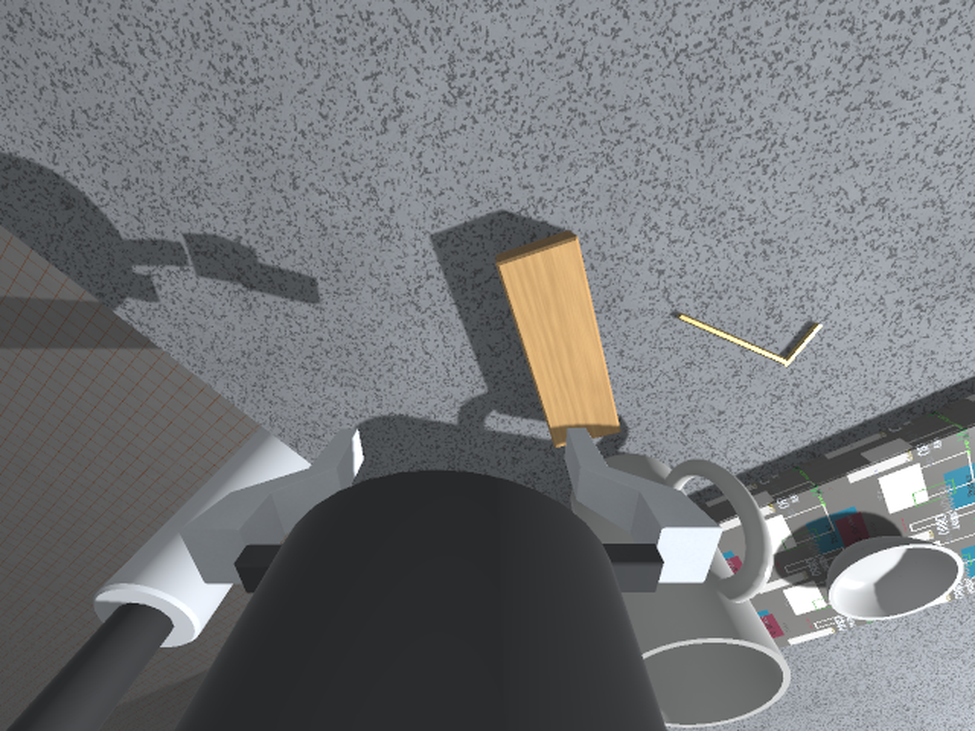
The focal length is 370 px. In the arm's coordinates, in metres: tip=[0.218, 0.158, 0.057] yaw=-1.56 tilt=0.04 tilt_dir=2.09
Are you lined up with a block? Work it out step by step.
Block: pixel (559, 334)
Spot straight below the gripper: (478, 344)
Offset right in the image ≈ 0.043 m
Offset up in the image ≈ 0.018 m
Image right, in the arm's axes = (cos(yaw), sin(yaw)) = (cos(-1.56), sin(-1.56)) = (0.011, -1.000)
Image up, in the arm's axes = (-sin(yaw), cos(yaw)) = (1.000, 0.011)
Move = offset right × image right + offset up × image up = 0.043 × (0.011, -1.000) + 0.018 × (1.000, 0.011) = (0.018, -0.043) m
New position = tip + move = (0.218, 0.158) + (0.018, -0.043) = (0.236, 0.115) m
Length of the move = √(0.018² + (-0.043)²) = 0.047 m
Lined up (within 0.02 m)? 0.047 ≥ 0.02, so no
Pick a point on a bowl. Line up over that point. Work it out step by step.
Bowl: pixel (891, 577)
Spot straight below the gripper: (478, 344)
Offset right in the image ≈ 0.289 m
Offset up in the image ≈ -0.167 m
Image right, in the arm's axes = (cos(yaw), sin(yaw)) = (cos(-1.56), sin(-1.56)) = (0.011, -1.000)
Image up, in the arm's axes = (-sin(yaw), cos(yaw)) = (1.000, 0.011)
Move = offset right × image right + offset up × image up = 0.289 × (0.011, -1.000) + (-0.167) × (1.000, 0.011) = (-0.164, -0.291) m
New position = tip + move = (0.218, 0.158) + (-0.164, -0.291) = (0.054, -0.133) m
Length of the move = √((-0.164)² + (-0.291)²) = 0.334 m
Already lined up (within 0.02 m)? 0.334 ≥ 0.02, so no
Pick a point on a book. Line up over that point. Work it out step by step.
Book: pixel (853, 507)
Spot straight below the gripper: (478, 344)
Offset right in the image ≈ 0.243 m
Offset up in the image ≈ -0.107 m
Image right, in the arm's axes = (cos(yaw), sin(yaw)) = (cos(-1.56), sin(-1.56)) = (0.011, -1.000)
Image up, in the arm's axes = (-sin(yaw), cos(yaw)) = (1.000, 0.011)
Move = offset right × image right + offset up × image up = 0.243 × (0.011, -1.000) + (-0.107) × (1.000, 0.011) = (-0.104, -0.244) m
New position = tip + move = (0.218, 0.158) + (-0.104, -0.244) = (0.114, -0.086) m
Length of the move = √((-0.104)² + (-0.244)²) = 0.265 m
Already lined up (within 0.02 m)? 0.265 ≥ 0.02, so no
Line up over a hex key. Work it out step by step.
Hex key: pixel (750, 344)
Spot straight below the gripper: (478, 344)
Offset right in the image ≈ 0.155 m
Offset up in the image ≈ 0.002 m
Image right, in the arm's axes = (cos(yaw), sin(yaw)) = (cos(-1.56), sin(-1.56)) = (0.011, -1.000)
Image up, in the arm's axes = (-sin(yaw), cos(yaw)) = (1.000, 0.011)
Move = offset right × image right + offset up × image up = 0.155 × (0.011, -1.000) + 0.002 × (1.000, 0.011) = (0.004, -0.155) m
New position = tip + move = (0.218, 0.158) + (0.004, -0.155) = (0.222, 0.003) m
Length of the move = √(0.004² + (-0.155)²) = 0.155 m
Already lined up (within 0.02 m)? 0.155 ≥ 0.02, so no
